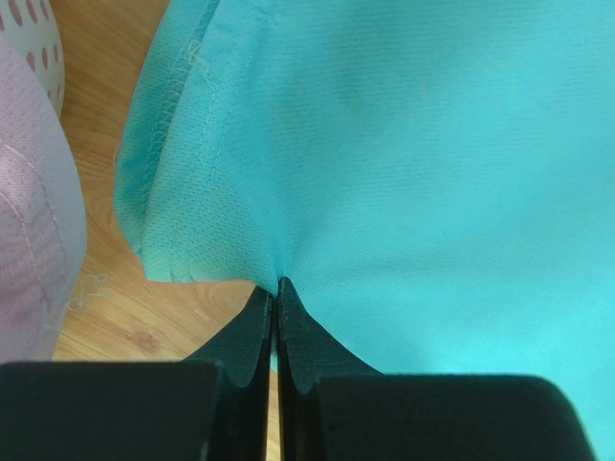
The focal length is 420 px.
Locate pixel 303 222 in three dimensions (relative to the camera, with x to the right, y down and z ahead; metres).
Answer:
(-0.002, -0.003, 0.169)

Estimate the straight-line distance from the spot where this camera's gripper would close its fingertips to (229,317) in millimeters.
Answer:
58

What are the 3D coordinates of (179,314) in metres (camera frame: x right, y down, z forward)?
(-0.061, 0.040, 0.193)

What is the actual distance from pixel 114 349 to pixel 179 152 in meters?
0.118

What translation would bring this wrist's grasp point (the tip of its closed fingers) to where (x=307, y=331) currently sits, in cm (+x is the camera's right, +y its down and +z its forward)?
(1.2, 0.3, -5.4)

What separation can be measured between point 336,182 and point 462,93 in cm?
5.5

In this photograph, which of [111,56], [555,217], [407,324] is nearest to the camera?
[111,56]

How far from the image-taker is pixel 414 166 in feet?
0.544

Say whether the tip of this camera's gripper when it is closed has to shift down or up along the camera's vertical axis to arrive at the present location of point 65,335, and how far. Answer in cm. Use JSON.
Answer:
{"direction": "down", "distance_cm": 3.1}

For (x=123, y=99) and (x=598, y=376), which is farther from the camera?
(x=598, y=376)

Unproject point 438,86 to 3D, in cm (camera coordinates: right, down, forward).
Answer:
(4.7, -5.2, 15.3)

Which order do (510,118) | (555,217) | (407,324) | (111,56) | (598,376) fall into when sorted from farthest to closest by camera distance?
1. (598,376)
2. (407,324)
3. (555,217)
4. (510,118)
5. (111,56)

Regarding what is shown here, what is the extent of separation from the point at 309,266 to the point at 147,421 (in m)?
0.148

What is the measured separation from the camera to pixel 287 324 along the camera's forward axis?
0.098 meters

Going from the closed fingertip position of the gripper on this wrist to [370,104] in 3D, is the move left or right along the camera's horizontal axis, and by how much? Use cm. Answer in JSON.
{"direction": "right", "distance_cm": 3.4}

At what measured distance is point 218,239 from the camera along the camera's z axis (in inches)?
5.78

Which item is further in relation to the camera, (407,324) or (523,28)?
(407,324)

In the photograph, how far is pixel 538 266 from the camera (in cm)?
19.4

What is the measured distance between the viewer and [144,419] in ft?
0.097

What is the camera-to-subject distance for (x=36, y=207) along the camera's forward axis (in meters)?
0.068

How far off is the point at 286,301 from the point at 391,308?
0.306ft

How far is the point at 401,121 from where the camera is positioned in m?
0.158

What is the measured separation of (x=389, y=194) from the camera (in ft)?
0.557

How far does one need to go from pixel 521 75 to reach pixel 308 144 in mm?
79

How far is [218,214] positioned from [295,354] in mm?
77

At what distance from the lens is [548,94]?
15.7 centimetres
